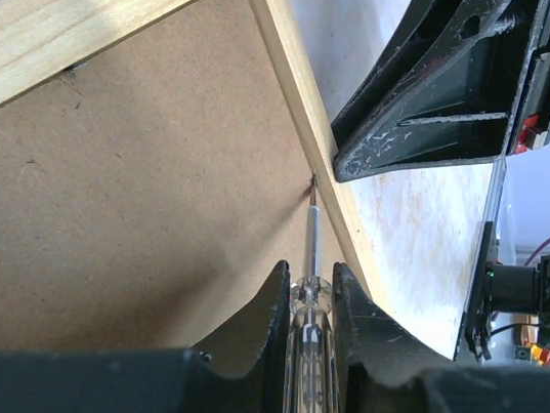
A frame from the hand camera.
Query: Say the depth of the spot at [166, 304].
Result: about 132 mm
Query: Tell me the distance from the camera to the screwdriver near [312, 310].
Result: about 115 mm
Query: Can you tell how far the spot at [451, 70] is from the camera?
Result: about 179 mm
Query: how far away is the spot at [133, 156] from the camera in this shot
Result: about 124 mm
